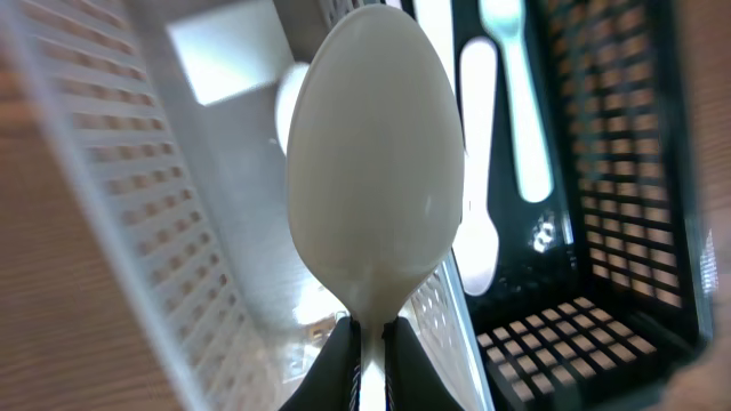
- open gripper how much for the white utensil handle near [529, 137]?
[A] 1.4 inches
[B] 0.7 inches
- [B] 0.7 inches
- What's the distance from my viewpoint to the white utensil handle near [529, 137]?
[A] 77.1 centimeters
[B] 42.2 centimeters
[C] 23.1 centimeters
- [C] 23.1 centimeters
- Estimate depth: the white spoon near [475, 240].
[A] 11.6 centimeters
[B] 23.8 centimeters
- [B] 23.8 centimeters
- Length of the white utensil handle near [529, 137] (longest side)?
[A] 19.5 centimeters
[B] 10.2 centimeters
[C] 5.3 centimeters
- [B] 10.2 centimeters
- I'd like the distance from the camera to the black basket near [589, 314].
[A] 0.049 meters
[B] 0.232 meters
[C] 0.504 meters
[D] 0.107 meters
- [B] 0.232 meters
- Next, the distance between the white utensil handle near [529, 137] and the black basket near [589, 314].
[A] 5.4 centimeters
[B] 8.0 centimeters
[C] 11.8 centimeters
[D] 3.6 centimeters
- [C] 11.8 centimeters
